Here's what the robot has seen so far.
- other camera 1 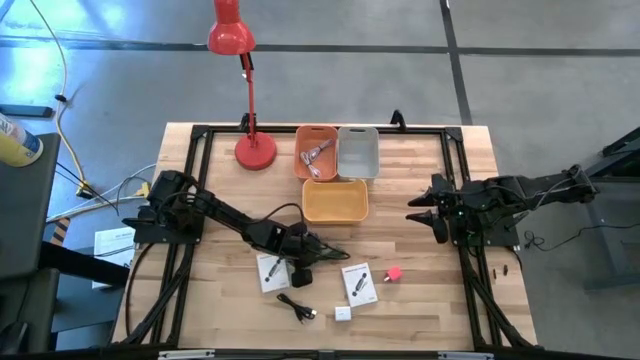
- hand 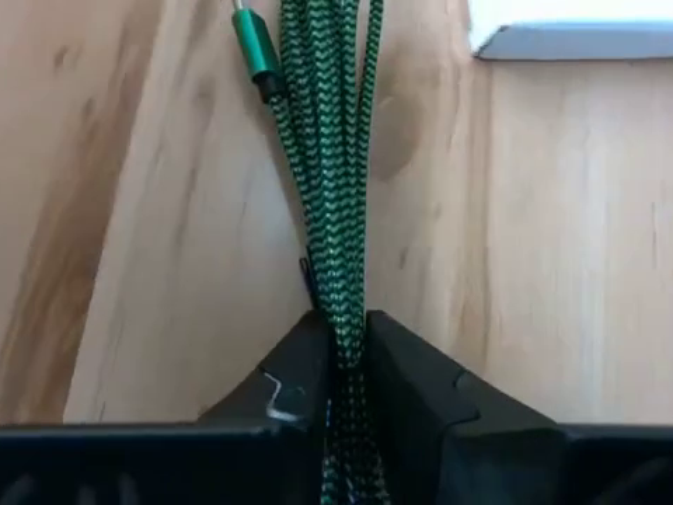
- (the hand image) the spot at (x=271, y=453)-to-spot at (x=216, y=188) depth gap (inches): 3
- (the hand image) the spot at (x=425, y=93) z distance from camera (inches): 5
